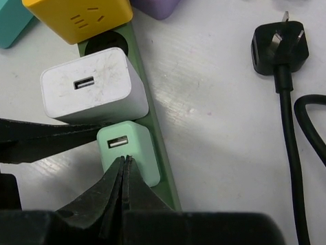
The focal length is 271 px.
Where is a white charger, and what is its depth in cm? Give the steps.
Position in the image: (91, 88)
Edges: (82, 57), (100, 121)
Apparent size = √((100 - 82)² + (121 - 57)²) = 66 px
Real size ≈ 4.1 cm
Depth = focal length · real size / apparent size = 271 · 4.1 / 66 = 16.8 cm
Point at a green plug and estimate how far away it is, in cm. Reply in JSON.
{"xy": [141, 158], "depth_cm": 15.3}
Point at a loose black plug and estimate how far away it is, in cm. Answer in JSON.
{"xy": [277, 46], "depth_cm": 19.2}
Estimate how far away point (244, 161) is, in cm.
21.0
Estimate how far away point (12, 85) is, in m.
0.272
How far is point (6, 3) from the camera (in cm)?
23.8
